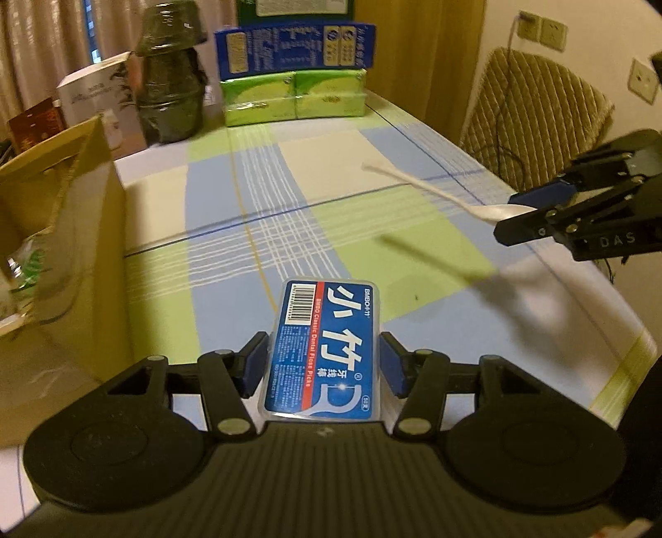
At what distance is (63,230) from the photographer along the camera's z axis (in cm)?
14.5

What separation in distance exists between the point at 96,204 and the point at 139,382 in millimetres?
237

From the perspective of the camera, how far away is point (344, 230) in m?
0.33

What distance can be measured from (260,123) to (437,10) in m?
0.64

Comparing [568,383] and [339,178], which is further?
[339,178]

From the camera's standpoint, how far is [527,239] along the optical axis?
169 millimetres

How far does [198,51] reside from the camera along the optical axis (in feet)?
1.47

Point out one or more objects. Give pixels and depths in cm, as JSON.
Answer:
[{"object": "floss-pick box", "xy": [327, 344], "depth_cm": 14.0}]

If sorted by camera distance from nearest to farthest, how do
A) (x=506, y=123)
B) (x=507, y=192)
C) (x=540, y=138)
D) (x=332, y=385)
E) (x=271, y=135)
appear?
(x=332, y=385) → (x=507, y=192) → (x=271, y=135) → (x=540, y=138) → (x=506, y=123)

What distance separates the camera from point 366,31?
1.405 feet

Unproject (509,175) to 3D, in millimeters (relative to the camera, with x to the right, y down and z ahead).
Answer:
(547, -261, 777)

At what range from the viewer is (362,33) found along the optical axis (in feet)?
1.41

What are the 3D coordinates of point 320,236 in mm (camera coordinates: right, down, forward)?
(-5, -28, 323)

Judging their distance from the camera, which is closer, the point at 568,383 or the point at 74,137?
the point at 568,383

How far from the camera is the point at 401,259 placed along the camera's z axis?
0.988 feet

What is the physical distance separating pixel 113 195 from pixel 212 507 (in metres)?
0.38

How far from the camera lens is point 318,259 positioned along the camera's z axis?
0.988 ft

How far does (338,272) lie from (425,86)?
0.81 metres
